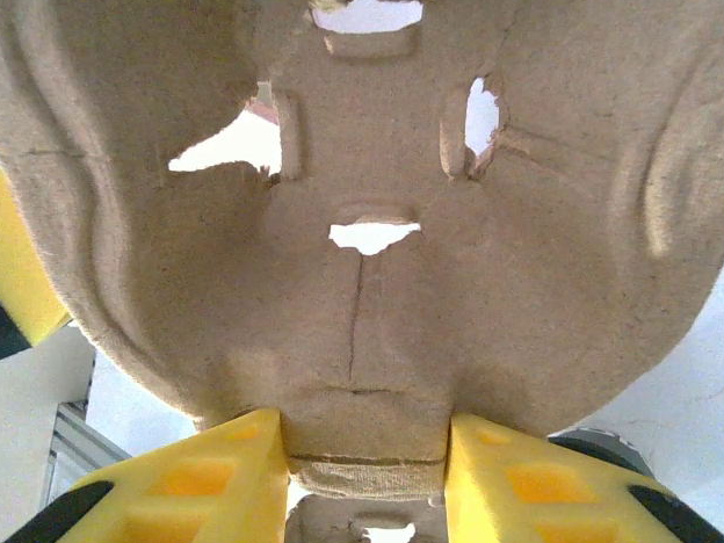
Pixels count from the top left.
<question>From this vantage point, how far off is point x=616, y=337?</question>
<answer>0.079 meters.</answer>
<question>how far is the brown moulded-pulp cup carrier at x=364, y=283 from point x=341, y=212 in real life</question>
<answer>roughly 0.015 meters</answer>
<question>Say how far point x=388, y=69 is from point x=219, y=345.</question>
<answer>approx 0.061 meters</answer>
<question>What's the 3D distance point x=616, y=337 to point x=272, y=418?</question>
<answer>Close to 0.064 meters.</answer>
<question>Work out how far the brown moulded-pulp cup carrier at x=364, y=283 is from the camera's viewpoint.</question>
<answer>Its depth is about 0.094 meters.</answer>
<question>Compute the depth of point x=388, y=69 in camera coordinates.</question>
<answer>Around 0.083 meters.</answer>
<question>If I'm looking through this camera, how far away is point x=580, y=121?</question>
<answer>Roughly 0.073 meters from the viewpoint.</answer>
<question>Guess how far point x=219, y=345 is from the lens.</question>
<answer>0.088 meters from the camera.</answer>
